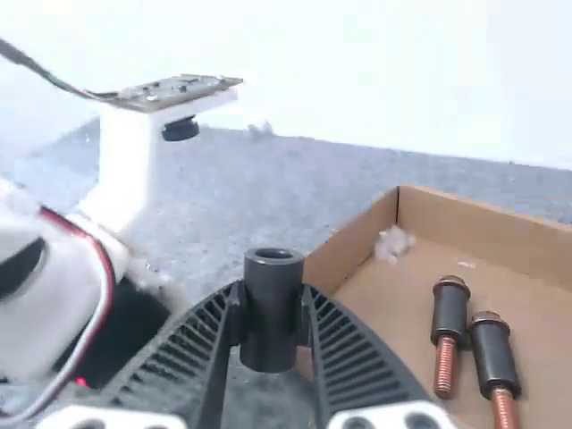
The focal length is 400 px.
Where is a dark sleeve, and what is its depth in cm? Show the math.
Position in the image: (273, 269)
Edge pixels: (272, 248), (272, 372)
Size in pixels = 372 - 248 = 124 px
Physical size: about 3.8 cm
Depth = focal length * physical size / size in pixels = 400 * 3.8 / 124 = 12.3 cm
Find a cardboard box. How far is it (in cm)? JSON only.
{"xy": [500, 228], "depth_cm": 26.2}
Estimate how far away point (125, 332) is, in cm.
13.5
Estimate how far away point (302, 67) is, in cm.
43.3
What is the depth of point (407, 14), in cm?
35.5
